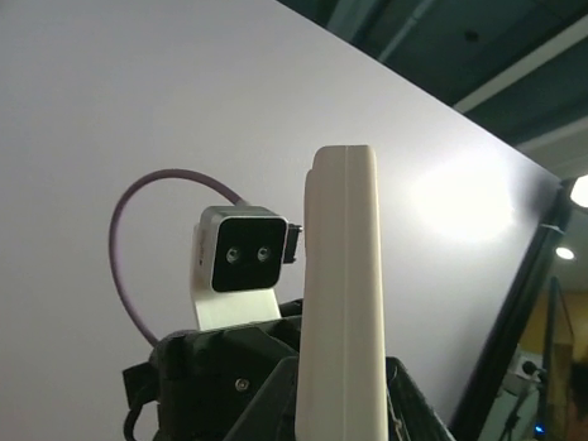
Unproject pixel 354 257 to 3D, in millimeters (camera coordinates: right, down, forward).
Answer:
(10, 6, 79)

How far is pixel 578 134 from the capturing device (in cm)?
290.5

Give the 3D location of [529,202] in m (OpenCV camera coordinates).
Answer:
(0.435, -0.033, 0.884)

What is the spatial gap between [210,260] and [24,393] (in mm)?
636

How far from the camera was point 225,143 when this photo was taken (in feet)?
2.619

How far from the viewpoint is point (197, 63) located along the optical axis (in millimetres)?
797

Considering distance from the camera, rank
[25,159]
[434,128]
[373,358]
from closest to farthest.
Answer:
[373,358] → [25,159] → [434,128]

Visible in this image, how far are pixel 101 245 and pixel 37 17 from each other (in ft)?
1.196

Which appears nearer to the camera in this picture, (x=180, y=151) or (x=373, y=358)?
(x=373, y=358)

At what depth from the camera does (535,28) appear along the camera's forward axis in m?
2.506

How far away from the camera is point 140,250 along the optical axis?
77.3 cm

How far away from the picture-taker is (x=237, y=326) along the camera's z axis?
0.263 m

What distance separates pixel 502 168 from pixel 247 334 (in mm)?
755

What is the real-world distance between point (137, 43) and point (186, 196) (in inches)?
9.97

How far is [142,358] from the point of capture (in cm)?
76.4

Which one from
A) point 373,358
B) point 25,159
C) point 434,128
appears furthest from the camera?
point 434,128

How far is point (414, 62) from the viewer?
326.7 centimetres

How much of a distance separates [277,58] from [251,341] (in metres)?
0.651

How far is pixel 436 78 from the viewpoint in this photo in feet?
10.960

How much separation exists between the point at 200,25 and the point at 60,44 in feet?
0.702

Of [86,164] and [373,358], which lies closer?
[373,358]

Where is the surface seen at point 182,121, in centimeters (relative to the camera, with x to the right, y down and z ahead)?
(-17.4, -15.6, 79.1)
